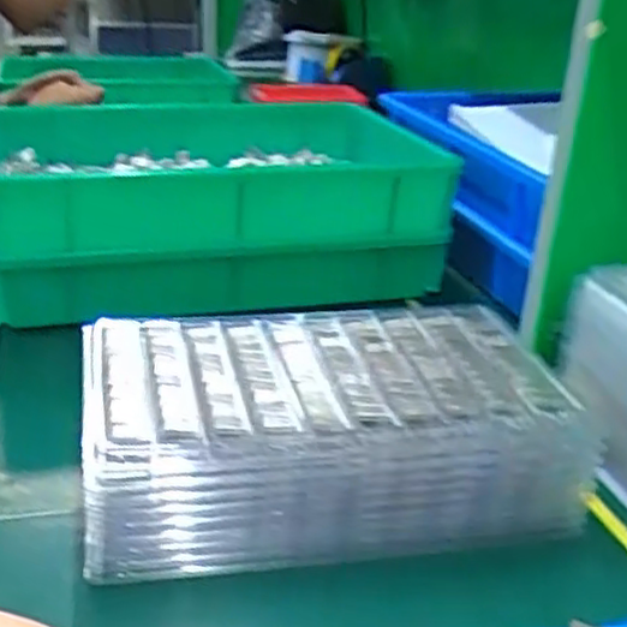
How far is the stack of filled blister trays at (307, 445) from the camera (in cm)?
54.0
